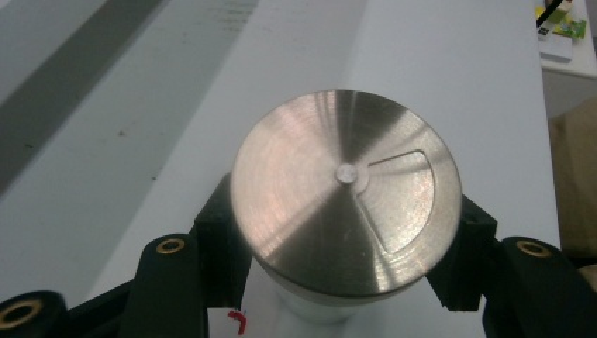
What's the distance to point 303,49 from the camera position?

Roughly 29.5 cm

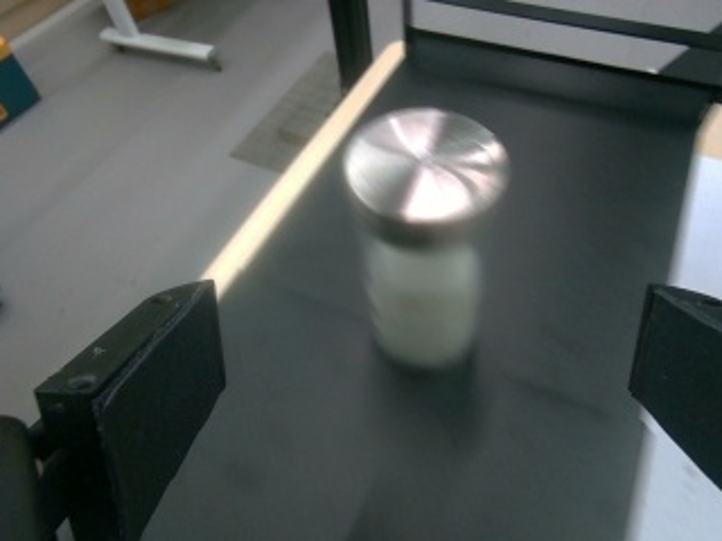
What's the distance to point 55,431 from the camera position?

Roughly 6.2 cm

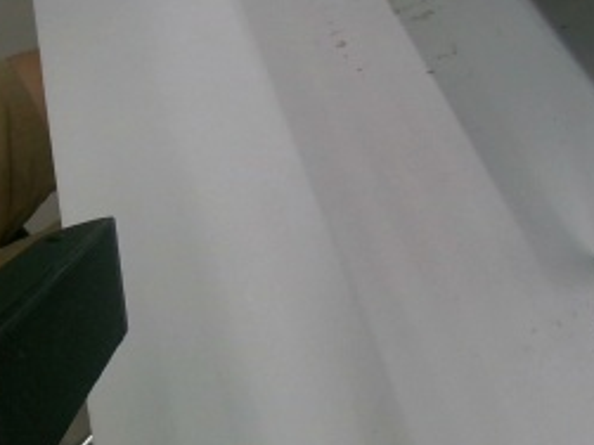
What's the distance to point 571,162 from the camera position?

Roughly 31.0 cm

